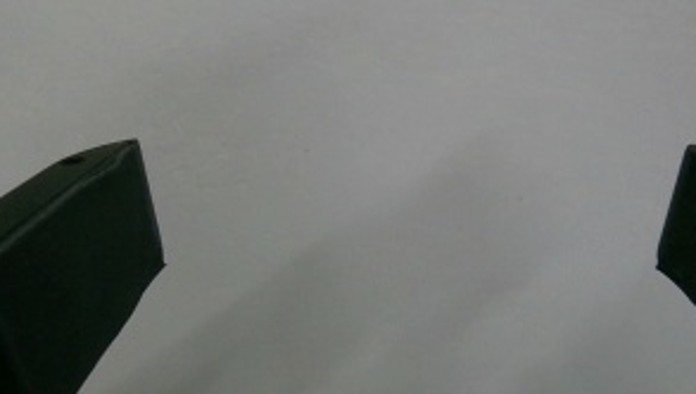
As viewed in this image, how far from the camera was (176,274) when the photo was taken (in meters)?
0.14

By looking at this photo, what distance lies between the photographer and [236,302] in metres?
0.14

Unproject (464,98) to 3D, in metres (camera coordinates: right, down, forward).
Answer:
(0.039, -0.033, 0.170)

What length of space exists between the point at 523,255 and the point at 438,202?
30 mm

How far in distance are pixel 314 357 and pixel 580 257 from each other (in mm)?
84

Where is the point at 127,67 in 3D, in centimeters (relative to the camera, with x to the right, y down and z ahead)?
(-6.8, -4.0, 16.5)

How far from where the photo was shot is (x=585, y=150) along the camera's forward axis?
6.52 inches

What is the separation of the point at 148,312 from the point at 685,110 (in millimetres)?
186

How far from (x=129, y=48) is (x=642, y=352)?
181 millimetres

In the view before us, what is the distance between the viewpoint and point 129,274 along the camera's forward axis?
84mm

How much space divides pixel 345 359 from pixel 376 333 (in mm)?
11

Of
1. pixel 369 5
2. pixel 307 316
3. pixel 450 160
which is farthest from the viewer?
pixel 369 5

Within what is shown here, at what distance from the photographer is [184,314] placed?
0.14 meters

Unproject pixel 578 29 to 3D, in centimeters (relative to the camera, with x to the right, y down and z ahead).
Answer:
(8.5, -6.2, 18.5)

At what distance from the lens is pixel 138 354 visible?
0.13 meters

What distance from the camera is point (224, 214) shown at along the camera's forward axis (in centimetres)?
14.9

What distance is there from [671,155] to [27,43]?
0.21 metres

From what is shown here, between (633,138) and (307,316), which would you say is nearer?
(307,316)

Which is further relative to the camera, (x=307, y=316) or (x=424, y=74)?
(x=424, y=74)

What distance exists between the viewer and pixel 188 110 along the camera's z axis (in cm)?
16.1

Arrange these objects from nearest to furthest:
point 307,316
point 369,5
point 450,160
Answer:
point 307,316
point 450,160
point 369,5

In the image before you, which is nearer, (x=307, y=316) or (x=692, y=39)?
(x=307, y=316)

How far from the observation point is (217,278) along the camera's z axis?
14.2cm
